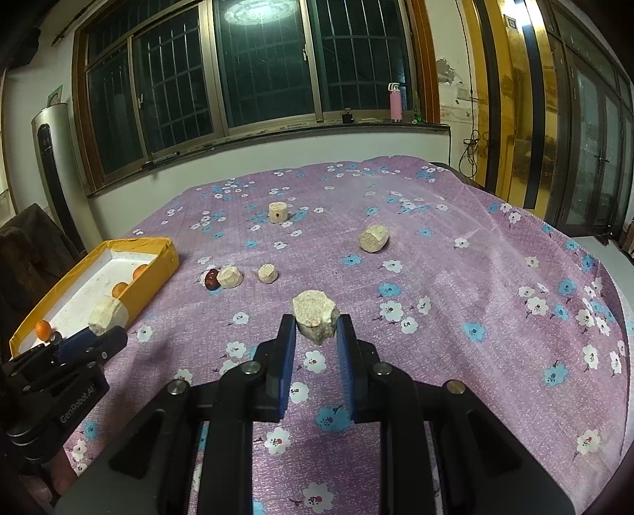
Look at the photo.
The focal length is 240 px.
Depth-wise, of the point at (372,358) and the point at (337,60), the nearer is the point at (372,358).
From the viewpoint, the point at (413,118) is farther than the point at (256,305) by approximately 90.3 cm.
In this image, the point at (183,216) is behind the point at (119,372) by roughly 34.4 cm.
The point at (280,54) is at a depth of 103.1 cm.
